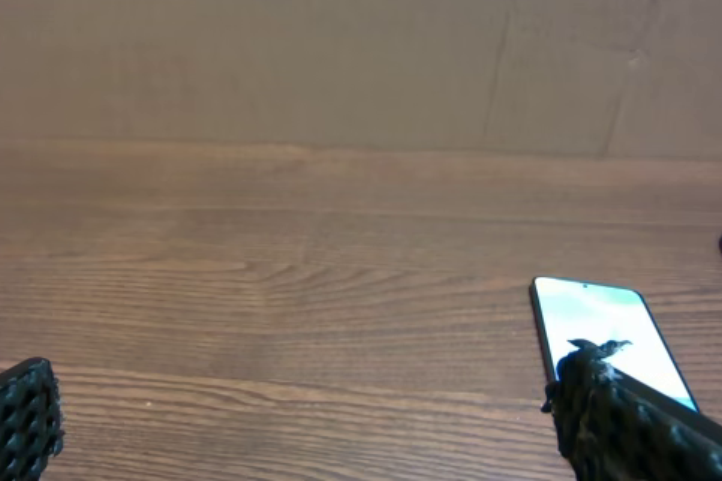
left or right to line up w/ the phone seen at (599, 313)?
right

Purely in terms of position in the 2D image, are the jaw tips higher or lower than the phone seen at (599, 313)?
Lower.

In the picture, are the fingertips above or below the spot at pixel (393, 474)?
Above.

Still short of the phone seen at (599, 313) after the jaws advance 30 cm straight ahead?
Nope.

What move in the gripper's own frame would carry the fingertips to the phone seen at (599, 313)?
Right: 21.6 cm, down: 14.1 cm and forward: 20.3 cm.

